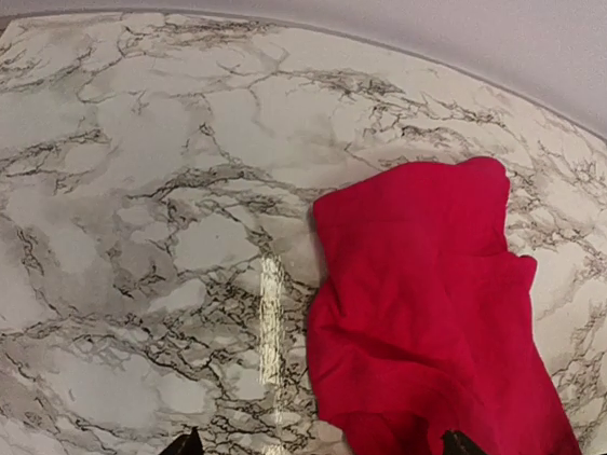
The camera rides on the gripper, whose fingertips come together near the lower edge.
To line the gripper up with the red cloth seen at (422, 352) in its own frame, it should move 6.9 cm to the right and 6.3 cm down.
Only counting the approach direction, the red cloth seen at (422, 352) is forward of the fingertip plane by 12.5 cm.
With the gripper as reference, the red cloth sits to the right.
